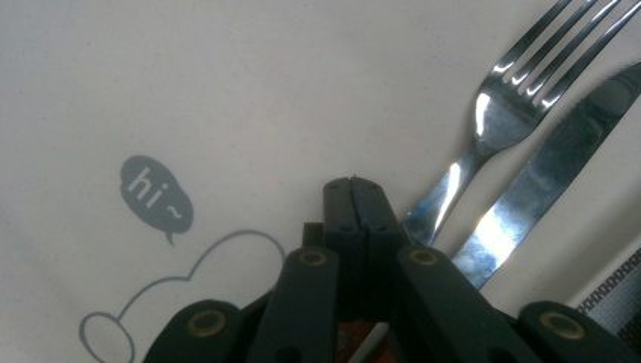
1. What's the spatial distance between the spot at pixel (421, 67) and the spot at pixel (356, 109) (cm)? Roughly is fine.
3
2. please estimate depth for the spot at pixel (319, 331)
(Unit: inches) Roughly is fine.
2
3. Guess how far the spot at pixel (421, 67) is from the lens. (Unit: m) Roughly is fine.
0.12
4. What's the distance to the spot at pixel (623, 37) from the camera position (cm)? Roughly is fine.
12
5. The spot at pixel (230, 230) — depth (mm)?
113
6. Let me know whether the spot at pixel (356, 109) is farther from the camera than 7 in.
No.
